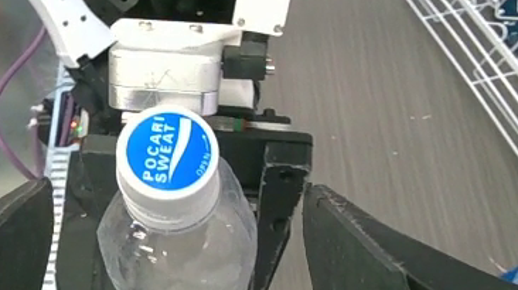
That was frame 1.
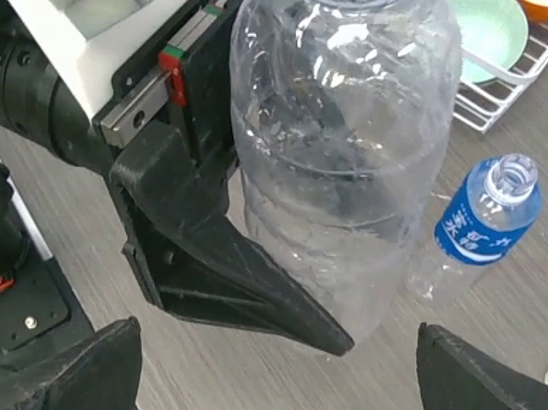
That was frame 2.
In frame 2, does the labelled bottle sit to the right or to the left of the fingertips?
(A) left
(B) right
B
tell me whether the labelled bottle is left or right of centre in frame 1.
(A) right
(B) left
B
